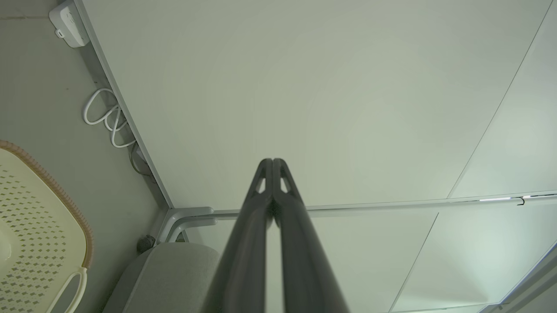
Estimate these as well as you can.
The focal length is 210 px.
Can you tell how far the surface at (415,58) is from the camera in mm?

567

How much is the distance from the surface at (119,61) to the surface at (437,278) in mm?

1786

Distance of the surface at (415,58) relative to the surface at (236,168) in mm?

646

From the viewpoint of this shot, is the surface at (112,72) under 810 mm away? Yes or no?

yes

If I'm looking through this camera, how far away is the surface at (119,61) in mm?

557

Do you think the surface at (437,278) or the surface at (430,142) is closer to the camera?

surface at (430,142)

